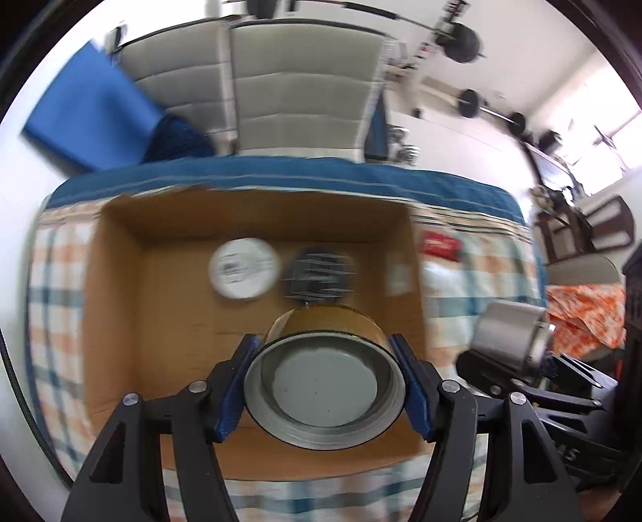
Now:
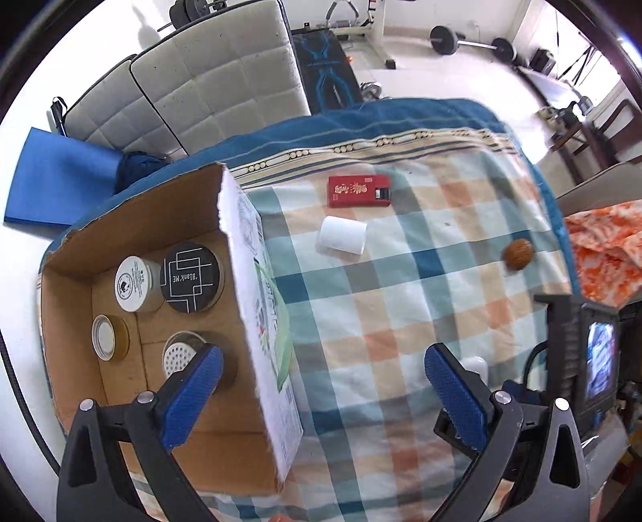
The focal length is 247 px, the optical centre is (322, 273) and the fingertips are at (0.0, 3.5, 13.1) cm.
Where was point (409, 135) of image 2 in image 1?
[475, 215]
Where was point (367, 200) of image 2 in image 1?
[446, 254]
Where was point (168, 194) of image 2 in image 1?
[351, 205]
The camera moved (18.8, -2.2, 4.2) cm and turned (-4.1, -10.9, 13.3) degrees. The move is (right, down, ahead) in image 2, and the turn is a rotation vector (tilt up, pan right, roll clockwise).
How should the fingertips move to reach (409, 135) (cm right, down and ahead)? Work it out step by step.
Same point in image 1: (475, 215)
Lens distortion: too large to triangulate
Depth ≈ 25.1 cm
Right of the camera ≈ 10.5 cm
Down from the camera ≈ -16.6 cm
Offset = (right, down, depth) - fingertips = (10.5, -16.6, 25.1) - (0.0, 3.5, 13.1) = (10.5, -20.1, 12.0) cm
Between the fingers? no
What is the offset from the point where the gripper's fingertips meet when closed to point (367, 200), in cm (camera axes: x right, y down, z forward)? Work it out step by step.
Same point in image 1: (446, 254)
Lens distortion: too large to triangulate
Depth ≈ 25.4 cm
Right of the camera ≈ 4.8 cm
Down from the camera ≈ -7.8 cm
Offset = (right, down, depth) - fingertips = (4.8, -7.8, 25.4) - (0.0, 3.5, 13.1) = (4.8, -11.3, 12.3) cm
Between the fingers? no
